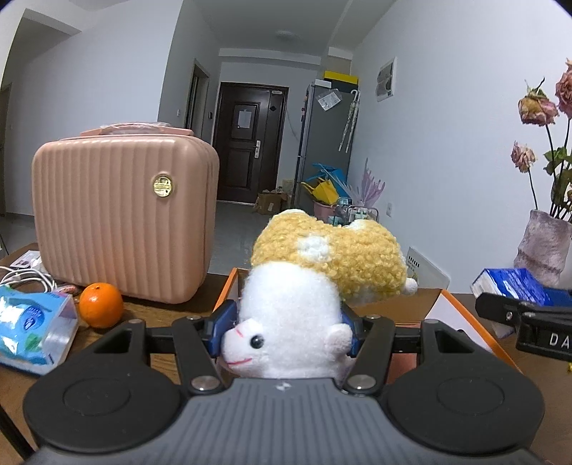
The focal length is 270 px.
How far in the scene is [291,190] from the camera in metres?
4.44

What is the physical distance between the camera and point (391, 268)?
15.0cm

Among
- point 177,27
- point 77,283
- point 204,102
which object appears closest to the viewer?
point 77,283

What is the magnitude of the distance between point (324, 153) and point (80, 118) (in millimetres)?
2784

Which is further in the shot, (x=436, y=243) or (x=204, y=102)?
(x=204, y=102)

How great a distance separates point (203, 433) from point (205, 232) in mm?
348

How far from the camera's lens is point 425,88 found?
1.26 meters

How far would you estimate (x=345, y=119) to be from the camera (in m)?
2.68

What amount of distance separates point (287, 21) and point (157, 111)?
200.5 cm

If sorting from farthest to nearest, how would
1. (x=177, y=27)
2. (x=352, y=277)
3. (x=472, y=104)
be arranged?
(x=177, y=27) → (x=472, y=104) → (x=352, y=277)

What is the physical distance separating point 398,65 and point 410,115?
0.54 m

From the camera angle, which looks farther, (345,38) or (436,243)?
(345,38)

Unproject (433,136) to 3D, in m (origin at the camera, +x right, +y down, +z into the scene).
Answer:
(0.815, -0.565, 1.225)

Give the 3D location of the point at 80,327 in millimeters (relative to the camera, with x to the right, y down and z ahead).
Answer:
(-272, 118, 265)

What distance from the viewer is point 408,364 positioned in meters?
0.24

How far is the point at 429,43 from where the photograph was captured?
1.13m

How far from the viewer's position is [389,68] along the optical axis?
5.597 ft

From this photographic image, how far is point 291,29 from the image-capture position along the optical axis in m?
2.77

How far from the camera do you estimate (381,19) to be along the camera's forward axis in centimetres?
183.6

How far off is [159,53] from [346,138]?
2.19m

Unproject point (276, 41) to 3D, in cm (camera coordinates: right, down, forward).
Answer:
(-12.9, -299.3, 323.2)

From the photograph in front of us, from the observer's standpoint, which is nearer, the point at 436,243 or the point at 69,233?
the point at 69,233

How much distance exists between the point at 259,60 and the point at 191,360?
4.84 m
